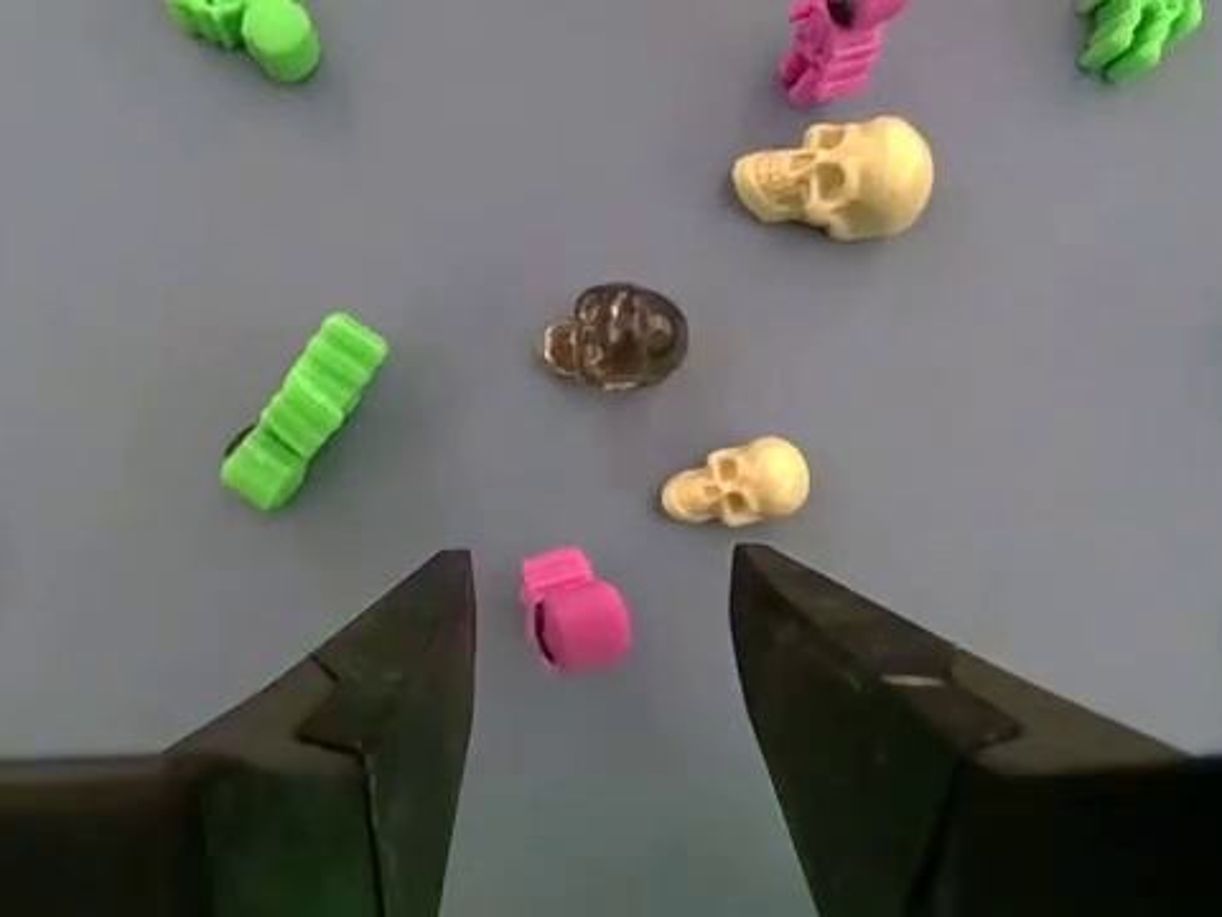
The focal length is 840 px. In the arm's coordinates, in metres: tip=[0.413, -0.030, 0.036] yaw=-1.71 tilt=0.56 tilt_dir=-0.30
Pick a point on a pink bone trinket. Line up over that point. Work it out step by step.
Pink bone trinket: pixel (579, 622)
Where the gripper would land: (591, 598)
Gap right in the image: about -0.002 m
Gap up in the image: about -0.003 m
Image right, in the arm's axes = (cos(yaw), sin(yaw)) = (cos(-1.71), sin(-1.71)) = (-0.139, -0.990)
Image up, in the arm's axes = (-sin(yaw), cos(yaw)) = (0.990, -0.139)
Move = gap right * image right + gap up * image up = -0.002 * (-0.139, -0.990) + (-0.003) * (0.990, -0.139) = (-0.003, 0.002) m
Goal = tip + move = (0.413, -0.030) + (-0.003, 0.002) = (0.410, -0.028) m
Distance to move = sqrt((-0.003)^2 + 0.002^2) = 0.004 m
Already lined up (within 0.02 m)? 0.004 < 0.02, so yes
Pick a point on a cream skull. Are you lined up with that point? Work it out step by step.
Cream skull: pixel (849, 182)
Where the gripper would land: (591, 598)
Gap right in the image: about 0.049 m
Gap up in the image: about 0.071 m
Image right, in the arm's axes = (cos(yaw), sin(yaw)) = (cos(-1.71), sin(-1.71)) = (-0.139, -0.990)
Image up, in the arm's axes = (-sin(yaw), cos(yaw)) = (0.990, -0.139)
Move = gap right * image right + gap up * image up = 0.049 * (-0.139, -0.990) + 0.071 * (0.990, -0.139) = (0.063, -0.058) m
Goal = tip + move = (0.413, -0.030) + (0.063, -0.058) = (0.476, -0.088) m
Distance to move = sqrt(0.063^2 + (-0.058)^2) = 0.086 m
Lined up (within 0.02 m)? 0.086 >= 0.02, so no
